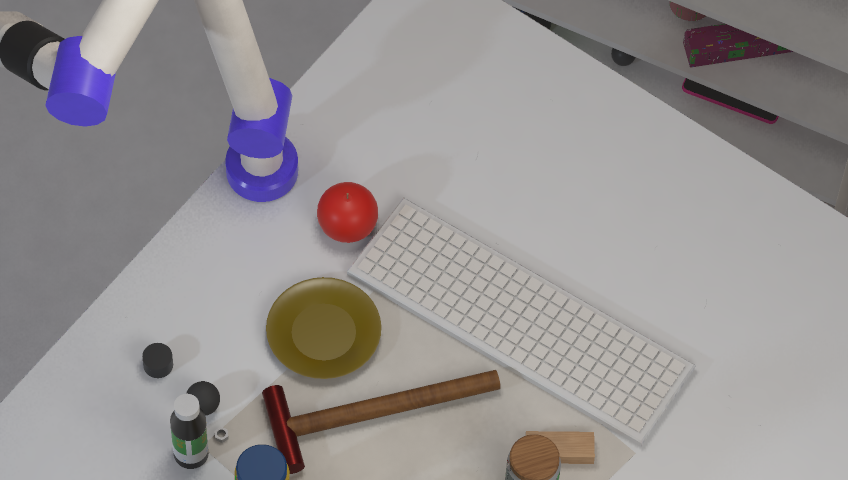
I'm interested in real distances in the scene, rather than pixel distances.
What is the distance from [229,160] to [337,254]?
185 millimetres

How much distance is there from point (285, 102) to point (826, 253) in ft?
2.346

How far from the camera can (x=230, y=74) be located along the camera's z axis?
12.456ft

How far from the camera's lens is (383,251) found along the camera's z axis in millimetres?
3967

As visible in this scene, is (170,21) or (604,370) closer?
(604,370)

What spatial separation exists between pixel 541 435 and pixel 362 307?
32.1 cm

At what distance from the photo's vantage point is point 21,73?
3618mm

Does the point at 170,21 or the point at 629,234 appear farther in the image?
the point at 170,21

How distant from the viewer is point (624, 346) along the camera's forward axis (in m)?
3.905

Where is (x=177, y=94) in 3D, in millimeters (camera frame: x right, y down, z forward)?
(-408, -241, 5197)

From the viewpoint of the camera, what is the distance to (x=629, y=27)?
15.860ft

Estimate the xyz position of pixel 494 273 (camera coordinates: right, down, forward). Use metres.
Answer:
(0.089, 0.042, 3.953)

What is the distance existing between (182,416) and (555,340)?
49.5 cm

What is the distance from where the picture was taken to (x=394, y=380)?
12.773ft

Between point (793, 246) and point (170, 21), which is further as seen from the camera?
point (170, 21)

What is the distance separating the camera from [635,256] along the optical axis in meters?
3.989

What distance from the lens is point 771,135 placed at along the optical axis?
16.253 ft
